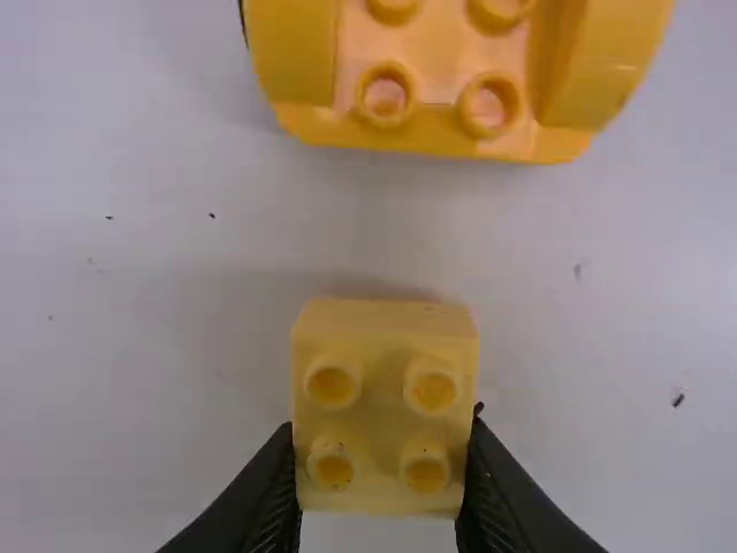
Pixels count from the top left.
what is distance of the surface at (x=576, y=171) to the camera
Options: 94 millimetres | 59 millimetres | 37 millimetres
94 millimetres
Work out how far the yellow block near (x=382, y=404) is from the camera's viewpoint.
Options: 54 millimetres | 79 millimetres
79 millimetres
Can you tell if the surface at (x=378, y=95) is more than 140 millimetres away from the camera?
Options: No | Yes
No
